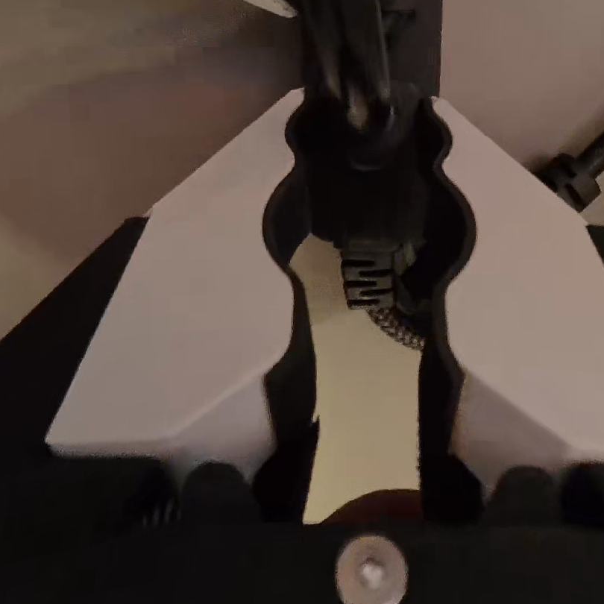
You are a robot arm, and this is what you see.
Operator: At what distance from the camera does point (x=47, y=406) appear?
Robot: 75mm.
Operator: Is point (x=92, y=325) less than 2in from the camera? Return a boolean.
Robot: False
